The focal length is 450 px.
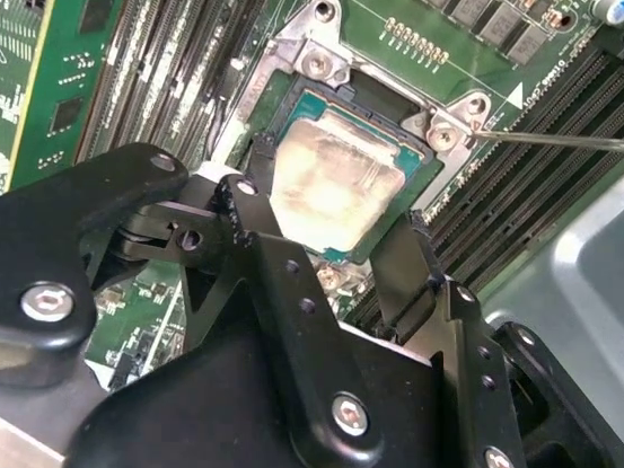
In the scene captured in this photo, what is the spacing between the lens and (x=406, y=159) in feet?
0.480

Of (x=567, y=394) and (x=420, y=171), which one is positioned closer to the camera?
(x=567, y=394)

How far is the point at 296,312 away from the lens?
76 mm

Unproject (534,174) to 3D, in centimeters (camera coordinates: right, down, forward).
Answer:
(7.7, -2.1, 15.5)

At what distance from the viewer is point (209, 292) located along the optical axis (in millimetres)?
103

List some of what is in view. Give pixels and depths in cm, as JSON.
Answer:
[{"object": "cpu", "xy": [334, 187], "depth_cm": 14.9}]

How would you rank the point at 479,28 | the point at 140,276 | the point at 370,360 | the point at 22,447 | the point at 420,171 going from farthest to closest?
the point at 140,276, the point at 420,171, the point at 479,28, the point at 370,360, the point at 22,447

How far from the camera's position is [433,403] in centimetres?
8.4

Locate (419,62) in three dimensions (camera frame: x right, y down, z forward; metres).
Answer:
(0.032, -0.051, 0.132)

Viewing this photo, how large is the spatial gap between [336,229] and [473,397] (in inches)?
3.45

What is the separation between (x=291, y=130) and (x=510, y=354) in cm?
8.7

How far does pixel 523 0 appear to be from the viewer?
122 mm

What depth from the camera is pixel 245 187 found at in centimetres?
11.4

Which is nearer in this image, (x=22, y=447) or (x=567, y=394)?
(x=22, y=447)

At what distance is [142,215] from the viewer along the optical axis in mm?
94

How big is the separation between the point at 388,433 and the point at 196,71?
0.111 metres

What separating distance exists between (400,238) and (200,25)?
3.47 inches

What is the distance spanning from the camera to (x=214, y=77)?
0.438 feet
